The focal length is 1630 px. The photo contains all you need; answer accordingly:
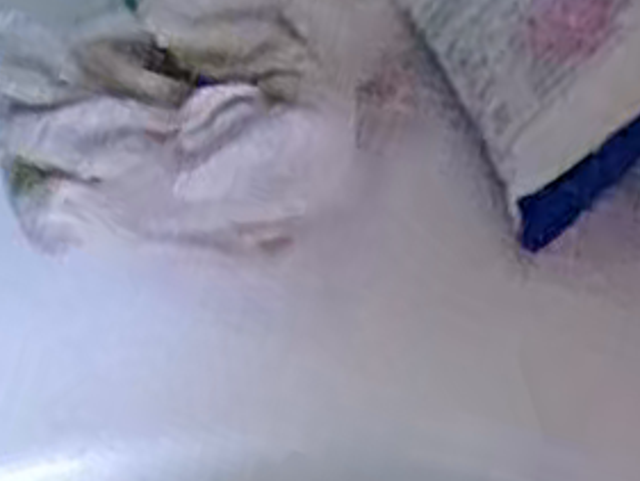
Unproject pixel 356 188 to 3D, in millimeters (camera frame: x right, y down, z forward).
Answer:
(12, -17, 539)

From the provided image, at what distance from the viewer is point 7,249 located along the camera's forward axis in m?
0.58

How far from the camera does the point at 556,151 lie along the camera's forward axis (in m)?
0.55

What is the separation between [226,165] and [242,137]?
11 mm

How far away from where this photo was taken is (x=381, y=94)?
0.59 metres

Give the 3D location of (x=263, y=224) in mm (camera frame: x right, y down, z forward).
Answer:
(-19, -5, 547)

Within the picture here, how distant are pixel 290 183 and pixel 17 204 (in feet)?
0.38

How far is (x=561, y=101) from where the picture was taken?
552 millimetres

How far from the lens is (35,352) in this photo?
0.56 meters

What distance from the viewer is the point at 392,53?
607mm

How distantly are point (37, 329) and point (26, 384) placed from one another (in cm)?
2.3

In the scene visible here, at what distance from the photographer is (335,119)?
54.0cm

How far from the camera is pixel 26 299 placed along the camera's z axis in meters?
0.57

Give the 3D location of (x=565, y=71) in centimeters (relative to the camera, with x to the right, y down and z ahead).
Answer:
(8.1, -5.6, 55.1)

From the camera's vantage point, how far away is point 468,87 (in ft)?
1.90
